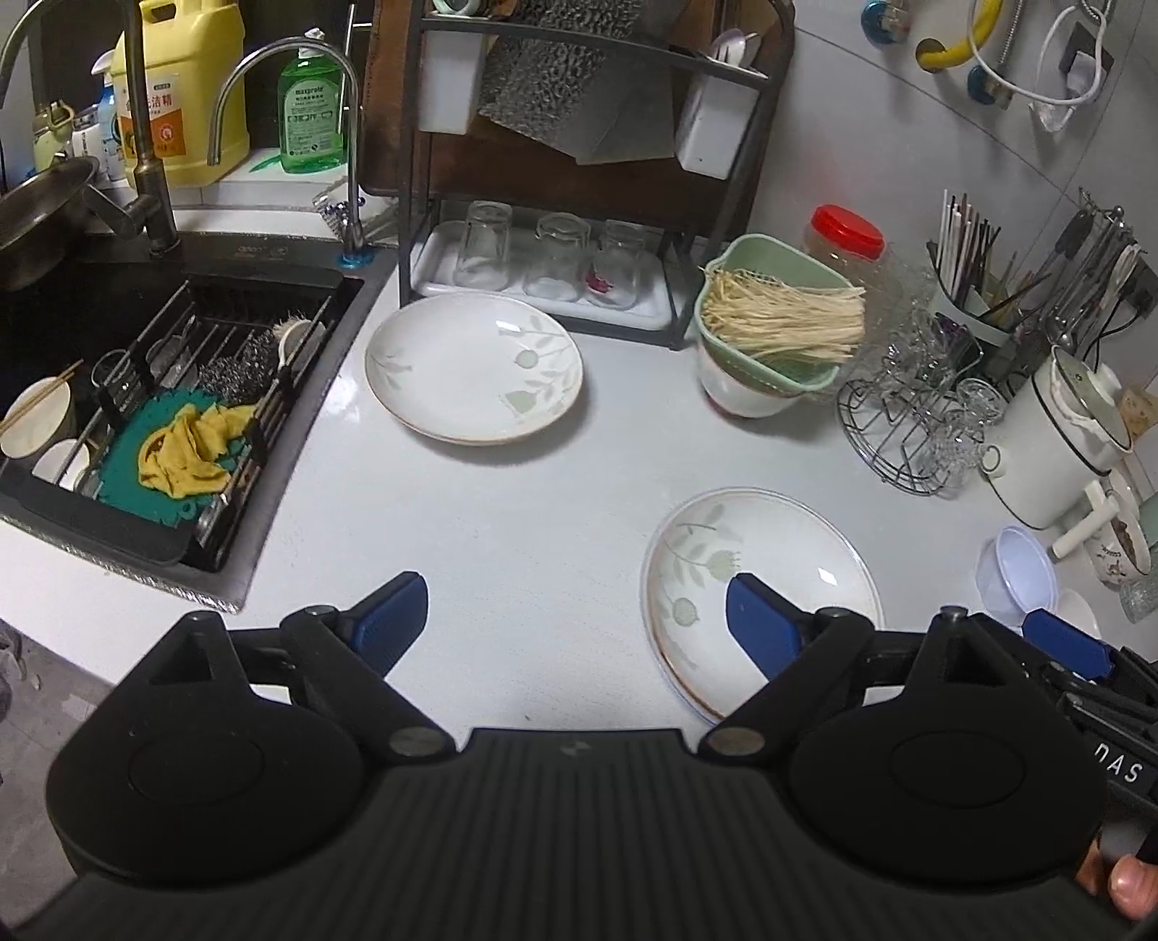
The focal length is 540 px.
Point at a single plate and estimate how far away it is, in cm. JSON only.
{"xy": [475, 366], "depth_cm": 48.4}
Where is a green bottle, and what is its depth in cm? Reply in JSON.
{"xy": [313, 109], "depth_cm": 52.5}
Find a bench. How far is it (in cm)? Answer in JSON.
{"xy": [507, 522], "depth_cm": 39.7}
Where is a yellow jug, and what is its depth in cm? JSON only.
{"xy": [185, 87], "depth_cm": 41.9}
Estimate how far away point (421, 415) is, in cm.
43.7
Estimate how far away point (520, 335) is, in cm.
50.3
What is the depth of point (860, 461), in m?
0.52
